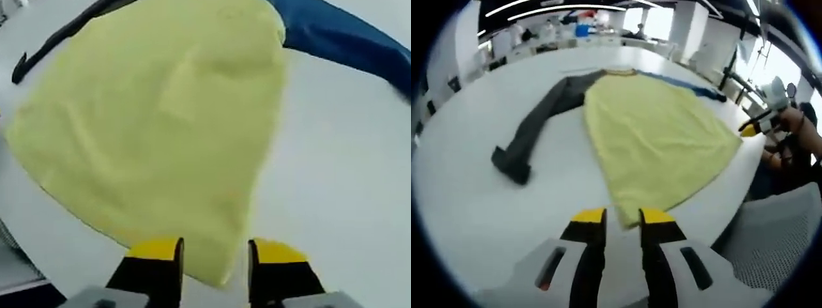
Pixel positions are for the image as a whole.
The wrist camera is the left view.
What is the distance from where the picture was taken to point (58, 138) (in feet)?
0.696

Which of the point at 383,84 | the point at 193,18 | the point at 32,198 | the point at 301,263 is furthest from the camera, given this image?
the point at 193,18

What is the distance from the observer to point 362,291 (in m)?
0.102

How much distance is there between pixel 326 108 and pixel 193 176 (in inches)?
4.82

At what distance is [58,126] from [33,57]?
266 mm

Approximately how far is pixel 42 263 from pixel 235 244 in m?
0.179

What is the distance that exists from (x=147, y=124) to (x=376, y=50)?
0.245 metres

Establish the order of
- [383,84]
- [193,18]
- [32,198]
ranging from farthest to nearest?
[193,18] → [32,198] → [383,84]

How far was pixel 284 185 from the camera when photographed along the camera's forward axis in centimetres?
14.8

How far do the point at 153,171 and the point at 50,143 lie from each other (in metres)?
0.142

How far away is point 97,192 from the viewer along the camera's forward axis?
17.3 centimetres

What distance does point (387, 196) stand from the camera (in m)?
0.125

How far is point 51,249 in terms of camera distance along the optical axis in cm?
15.8

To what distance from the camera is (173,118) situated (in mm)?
190

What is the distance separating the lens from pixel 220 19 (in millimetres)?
242

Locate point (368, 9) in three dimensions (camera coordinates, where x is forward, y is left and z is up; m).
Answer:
(0.222, -0.249, 0.215)

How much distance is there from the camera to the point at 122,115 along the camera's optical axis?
20.4 centimetres

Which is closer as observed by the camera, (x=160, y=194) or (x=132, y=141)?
(x=160, y=194)

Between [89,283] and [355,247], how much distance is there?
196 mm

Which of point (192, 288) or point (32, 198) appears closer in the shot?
point (192, 288)

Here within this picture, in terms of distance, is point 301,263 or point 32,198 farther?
point 32,198

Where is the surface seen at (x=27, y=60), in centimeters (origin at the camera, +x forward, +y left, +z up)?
(33.1, 37.6, 18.4)

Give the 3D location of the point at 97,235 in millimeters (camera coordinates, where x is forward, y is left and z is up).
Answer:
(157, 86, -67)
